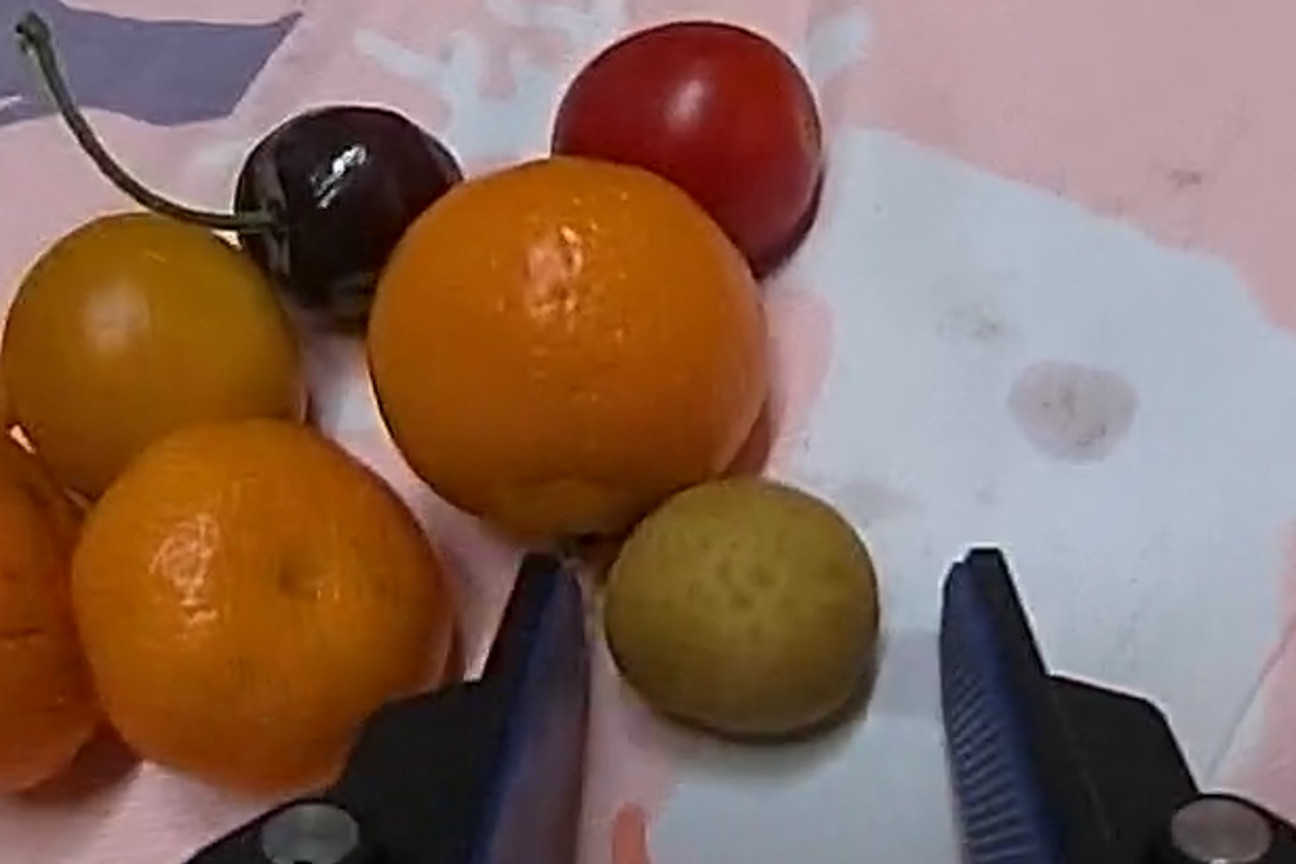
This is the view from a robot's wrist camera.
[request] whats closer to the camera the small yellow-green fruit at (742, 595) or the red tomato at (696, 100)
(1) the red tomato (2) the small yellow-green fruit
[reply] (2)
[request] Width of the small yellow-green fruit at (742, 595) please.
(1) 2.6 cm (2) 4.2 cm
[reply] (1)
